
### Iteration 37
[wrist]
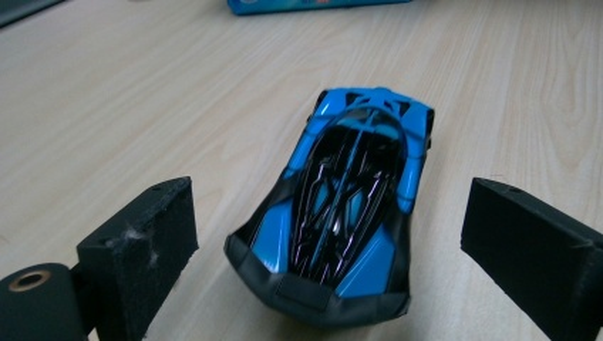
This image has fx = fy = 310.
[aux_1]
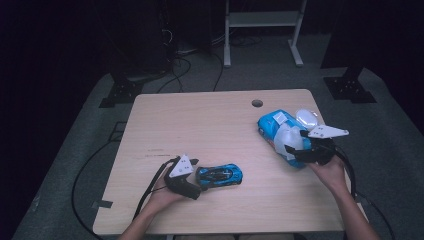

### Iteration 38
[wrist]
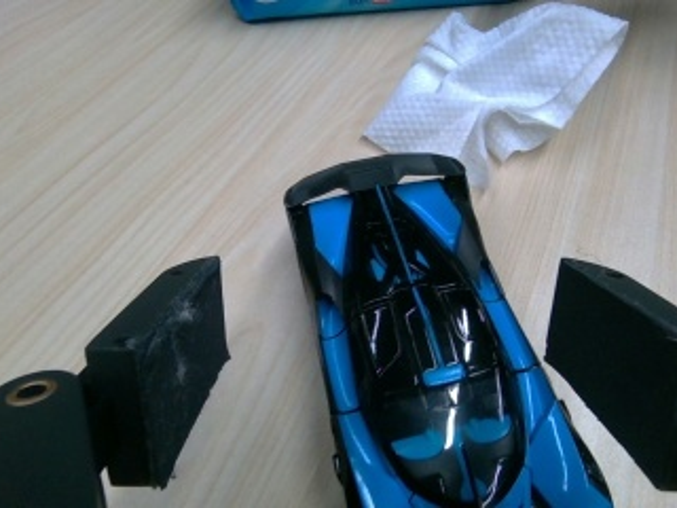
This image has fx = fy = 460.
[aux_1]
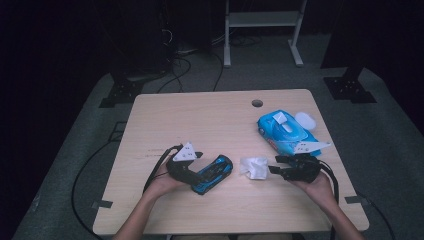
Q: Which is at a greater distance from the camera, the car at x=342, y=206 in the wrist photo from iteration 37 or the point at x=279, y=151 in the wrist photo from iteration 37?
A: Between the point at x=279, y=151 in the wrist photo from iteration 37 and the car at x=342, y=206 in the wrist photo from iteration 37, the one that lies farther from the camera is the point at x=279, y=151 in the wrist photo from iteration 37.
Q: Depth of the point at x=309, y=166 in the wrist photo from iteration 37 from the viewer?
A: The point at x=309, y=166 in the wrist photo from iteration 37 is at a depth of 0.139 m.
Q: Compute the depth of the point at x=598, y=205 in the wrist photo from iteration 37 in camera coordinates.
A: In camera coordinates, the point at x=598, y=205 in the wrist photo from iteration 37 has a depth of 0.152 m.
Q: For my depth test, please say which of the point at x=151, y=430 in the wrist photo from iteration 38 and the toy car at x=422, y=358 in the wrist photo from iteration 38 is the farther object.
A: Between the point at x=151, y=430 in the wrist photo from iteration 38 and the toy car at x=422, y=358 in the wrist photo from iteration 38, the one lying at greater depth is the toy car at x=422, y=358 in the wrist photo from iteration 38.
